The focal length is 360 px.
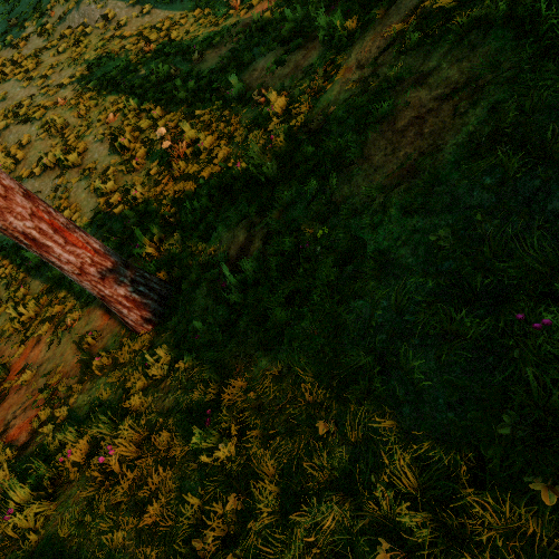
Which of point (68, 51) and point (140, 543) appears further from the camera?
point (68, 51)

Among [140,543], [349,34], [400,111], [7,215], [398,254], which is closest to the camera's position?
[398,254]

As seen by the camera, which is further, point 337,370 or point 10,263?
point 10,263

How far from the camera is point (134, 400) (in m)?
4.15

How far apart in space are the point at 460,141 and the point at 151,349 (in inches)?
164

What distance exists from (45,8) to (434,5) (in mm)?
19037

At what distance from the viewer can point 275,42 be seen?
27.4 feet

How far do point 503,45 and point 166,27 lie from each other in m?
13.4

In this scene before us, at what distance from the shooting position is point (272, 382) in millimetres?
3009

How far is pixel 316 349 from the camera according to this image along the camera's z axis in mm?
2785

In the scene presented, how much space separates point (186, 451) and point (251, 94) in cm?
712

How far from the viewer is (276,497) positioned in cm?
239

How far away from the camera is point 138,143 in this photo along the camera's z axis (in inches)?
370

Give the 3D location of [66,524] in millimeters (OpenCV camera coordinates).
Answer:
(-2112, 2431, 3405)

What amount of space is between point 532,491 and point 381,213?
212 centimetres

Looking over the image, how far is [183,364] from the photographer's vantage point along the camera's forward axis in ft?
13.3

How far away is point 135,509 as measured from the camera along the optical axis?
121 inches

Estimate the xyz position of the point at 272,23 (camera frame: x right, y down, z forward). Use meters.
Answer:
(-0.20, -6.79, 9.73)

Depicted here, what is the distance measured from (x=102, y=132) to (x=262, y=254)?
28.5ft

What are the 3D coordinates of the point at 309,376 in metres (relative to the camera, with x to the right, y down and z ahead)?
(0.23, 0.76, 2.75)

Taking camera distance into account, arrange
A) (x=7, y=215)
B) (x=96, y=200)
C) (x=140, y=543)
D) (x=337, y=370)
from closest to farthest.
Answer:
(x=337, y=370), (x=140, y=543), (x=7, y=215), (x=96, y=200)

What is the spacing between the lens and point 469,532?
159cm
